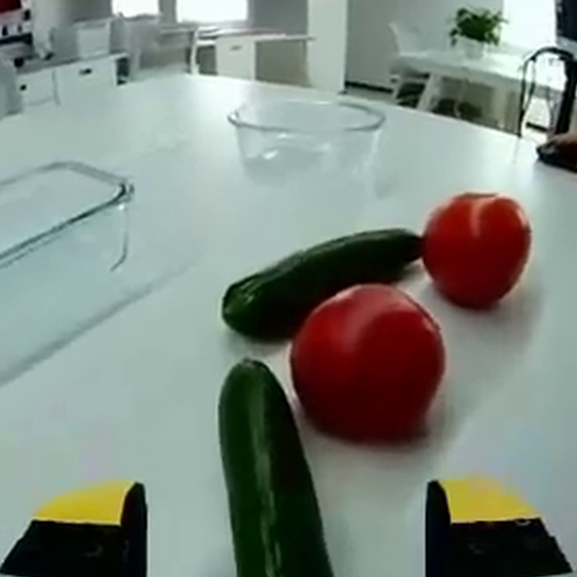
- required jaw opening for the red tomato at (368, 351): 65 mm
- closer to camera (the red tomato at (368, 351) vs the cucumber at (277, 524)): the cucumber
- distance camera to the small green potted plant at (474, 30): 2286 mm
